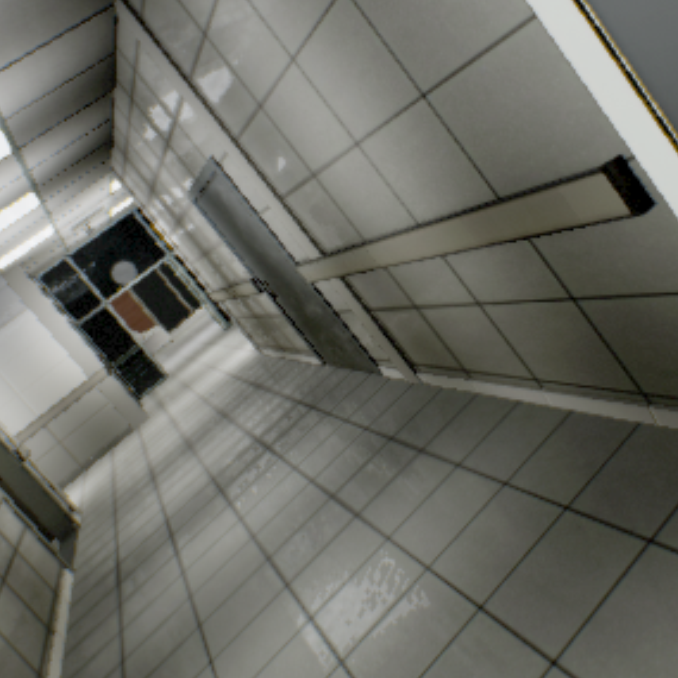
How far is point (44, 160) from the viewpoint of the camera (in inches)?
299

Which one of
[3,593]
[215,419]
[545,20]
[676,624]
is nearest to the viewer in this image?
[545,20]

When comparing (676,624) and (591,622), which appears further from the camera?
(591,622)

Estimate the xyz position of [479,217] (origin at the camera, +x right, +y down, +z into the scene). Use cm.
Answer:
(56, -49, 293)

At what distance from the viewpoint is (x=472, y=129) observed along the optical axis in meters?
2.62

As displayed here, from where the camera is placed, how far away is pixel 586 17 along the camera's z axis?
5.85 feet

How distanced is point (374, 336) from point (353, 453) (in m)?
0.84

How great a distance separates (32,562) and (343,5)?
584cm

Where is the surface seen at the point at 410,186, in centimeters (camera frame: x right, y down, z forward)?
(33, -70, 337)

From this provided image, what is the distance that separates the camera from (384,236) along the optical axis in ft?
13.0

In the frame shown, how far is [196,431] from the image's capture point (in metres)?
9.61

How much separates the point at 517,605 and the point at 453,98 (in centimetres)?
181

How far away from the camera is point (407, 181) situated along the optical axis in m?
3.36

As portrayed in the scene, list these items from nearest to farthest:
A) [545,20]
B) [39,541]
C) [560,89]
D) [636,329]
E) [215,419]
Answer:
1. [545,20]
2. [560,89]
3. [636,329]
4. [39,541]
5. [215,419]

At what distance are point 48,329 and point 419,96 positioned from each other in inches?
448

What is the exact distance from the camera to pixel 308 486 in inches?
209

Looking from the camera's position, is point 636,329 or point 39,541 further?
point 39,541

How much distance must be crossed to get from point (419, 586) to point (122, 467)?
8.36 meters

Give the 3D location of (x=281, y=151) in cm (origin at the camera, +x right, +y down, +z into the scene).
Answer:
(-32, -113, 444)

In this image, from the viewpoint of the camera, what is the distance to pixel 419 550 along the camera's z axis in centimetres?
360

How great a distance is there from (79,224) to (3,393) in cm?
289

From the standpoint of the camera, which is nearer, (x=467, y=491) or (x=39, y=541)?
(x=467, y=491)

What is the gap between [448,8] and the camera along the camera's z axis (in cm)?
223
